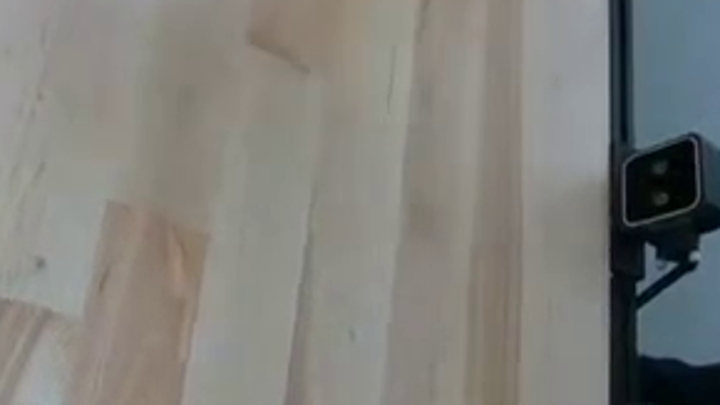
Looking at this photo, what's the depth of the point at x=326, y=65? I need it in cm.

Approx. 38.6 centimeters

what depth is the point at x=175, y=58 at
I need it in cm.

Approx. 34.0 centimeters

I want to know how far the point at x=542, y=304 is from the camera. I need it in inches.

Approx. 16.5 inches

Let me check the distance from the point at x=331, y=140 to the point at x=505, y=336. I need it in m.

Approx. 0.127 meters

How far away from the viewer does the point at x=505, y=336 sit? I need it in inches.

Approx. 15.6 inches

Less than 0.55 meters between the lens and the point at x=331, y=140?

Yes

